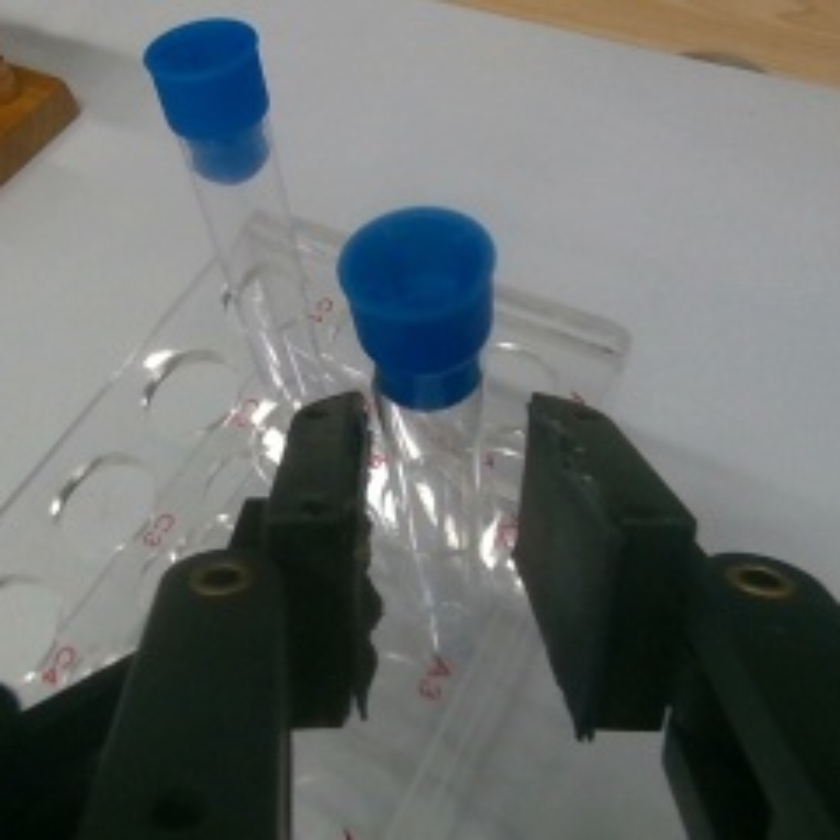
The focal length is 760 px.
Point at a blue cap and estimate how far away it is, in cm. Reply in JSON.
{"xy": [418, 253], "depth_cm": 6.6}
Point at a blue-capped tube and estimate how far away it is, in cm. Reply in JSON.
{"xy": [204, 61], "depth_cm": 10.5}
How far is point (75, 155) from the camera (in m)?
0.288
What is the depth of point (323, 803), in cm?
15.8
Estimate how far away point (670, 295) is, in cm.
21.8
